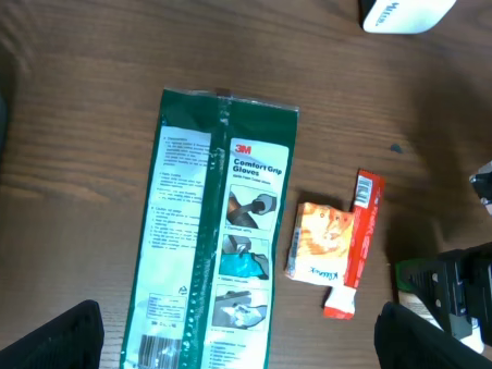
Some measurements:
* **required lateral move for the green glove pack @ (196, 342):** Left
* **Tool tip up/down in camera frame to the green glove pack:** Down
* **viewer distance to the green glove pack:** 321mm
